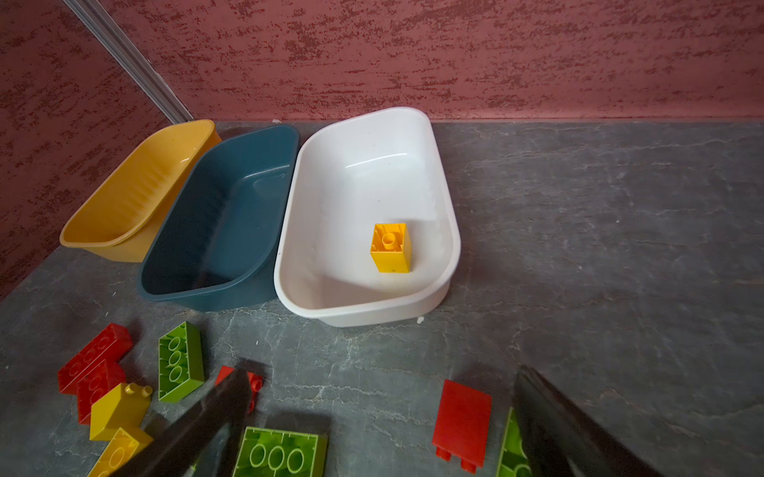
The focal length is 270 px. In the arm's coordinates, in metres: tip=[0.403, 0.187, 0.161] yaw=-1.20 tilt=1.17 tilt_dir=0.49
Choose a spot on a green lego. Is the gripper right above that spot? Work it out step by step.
Green lego: at (181, 371)
Spot straight below the gripper: (425, 427)
Offset right in the image ~ -0.225 m
Offset up in the image ~ 0.047 m
Image right, in the arm's axes = (cos(yaw), sin(yaw)) = (cos(-1.20), sin(-1.20)) = (0.362, -0.932)
Image up, in the arm's axes = (-sin(yaw), cos(yaw)) = (0.932, 0.362)
Move = offset right * image right + offset up * image up = -0.225 * (0.362, -0.932) + 0.047 * (0.932, 0.362) = (-0.038, 0.227) m
Target = tip + move = (0.403, 0.187) + (-0.038, 0.227) = (0.365, 0.414) m
Distance to move = sqrt((-0.038)**2 + 0.227**2) = 0.230 m
Lined up (within 0.02 m)? 0.230 >= 0.02, so no
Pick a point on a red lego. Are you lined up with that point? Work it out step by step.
Red lego: at (460, 438)
Spot straight below the gripper: (425, 427)
Offset right in the image ~ 0.026 m
Offset up in the image ~ -0.009 m
Image right, in the arm's axes = (cos(yaw), sin(yaw)) = (cos(-1.20), sin(-1.20)) = (0.362, -0.932)
Image up, in the arm's axes = (-sin(yaw), cos(yaw)) = (0.932, 0.362)
Move = offset right * image right + offset up * image up = 0.026 * (0.362, -0.932) + (-0.009) * (0.932, 0.362) = (0.001, -0.027) m
Target = tip + move = (0.403, 0.187) + (0.001, -0.027) = (0.404, 0.160) m
Distance to move = sqrt(0.001**2 + (-0.027)**2) = 0.027 m
Lined up (within 0.02 m)? 0.027 >= 0.02, so no
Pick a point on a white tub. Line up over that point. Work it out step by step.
White tub: at (370, 177)
Spot straight below the gripper: (425, 427)
Offset right in the image ~ -0.041 m
Offset up in the image ~ 0.267 m
Image right, in the arm's axes = (cos(yaw), sin(yaw)) = (cos(-1.20), sin(-1.20)) = (0.362, -0.932)
Image up, in the arm's axes = (-sin(yaw), cos(yaw)) = (0.932, 0.362)
Move = offset right * image right + offset up * image up = -0.041 * (0.362, -0.932) + 0.267 * (0.932, 0.362) = (0.234, 0.135) m
Target = tip + move = (0.403, 0.187) + (0.234, 0.135) = (0.637, 0.322) m
Distance to move = sqrt(0.234**2 + 0.135**2) = 0.270 m
Lined up before moving (within 0.02 m)? 0.270 >= 0.02, so no
